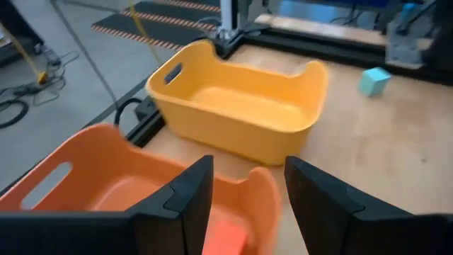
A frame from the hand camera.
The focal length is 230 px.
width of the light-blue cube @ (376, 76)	3.8 centimeters
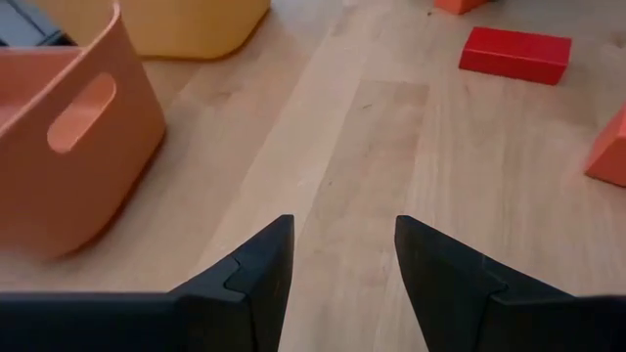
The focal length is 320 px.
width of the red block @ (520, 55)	3.2 centimeters
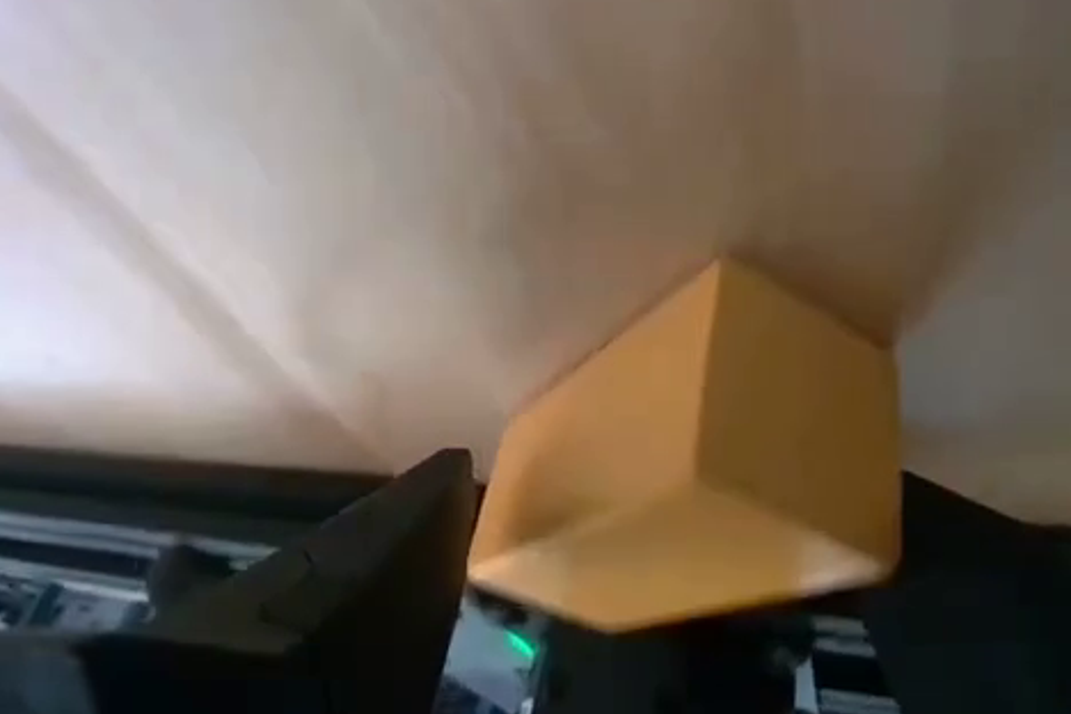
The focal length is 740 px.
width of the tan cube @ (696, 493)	4.1 centimeters
